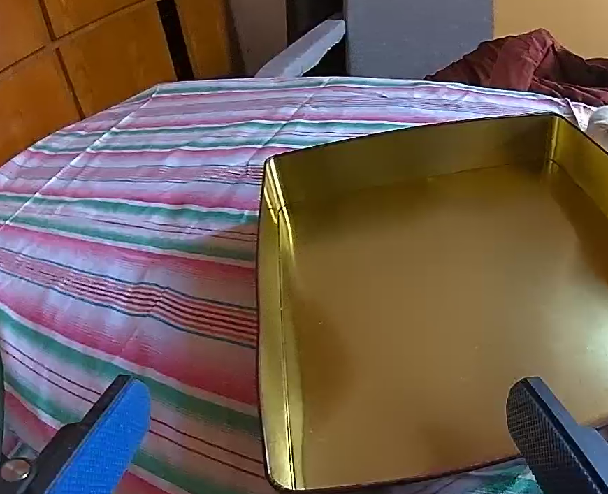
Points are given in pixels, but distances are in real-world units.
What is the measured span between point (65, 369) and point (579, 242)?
40.1 centimetres

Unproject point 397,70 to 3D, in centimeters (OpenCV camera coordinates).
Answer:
(23.2, -44.7, 100.6)

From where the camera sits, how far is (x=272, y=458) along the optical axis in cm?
16.1

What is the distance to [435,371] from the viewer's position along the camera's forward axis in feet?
0.759

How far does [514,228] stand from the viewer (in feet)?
0.997

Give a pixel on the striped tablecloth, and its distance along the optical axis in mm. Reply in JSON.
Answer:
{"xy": [121, 210], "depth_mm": 436}

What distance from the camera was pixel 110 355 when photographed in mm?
282

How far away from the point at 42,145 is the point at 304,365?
671mm

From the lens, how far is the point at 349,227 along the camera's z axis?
34.1 cm

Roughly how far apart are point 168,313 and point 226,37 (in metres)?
1.282

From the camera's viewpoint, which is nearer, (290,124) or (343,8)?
(290,124)

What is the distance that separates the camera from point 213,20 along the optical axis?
1237 mm

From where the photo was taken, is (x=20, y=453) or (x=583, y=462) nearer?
(x=583, y=462)

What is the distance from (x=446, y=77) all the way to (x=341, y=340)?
522 millimetres

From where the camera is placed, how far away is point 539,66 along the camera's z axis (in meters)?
0.567

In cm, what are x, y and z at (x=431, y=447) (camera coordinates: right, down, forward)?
(6.5, 10.4, 19.8)

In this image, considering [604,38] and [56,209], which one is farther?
[604,38]

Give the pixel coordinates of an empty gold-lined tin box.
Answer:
[274,294]

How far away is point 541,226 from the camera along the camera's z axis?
0.984ft
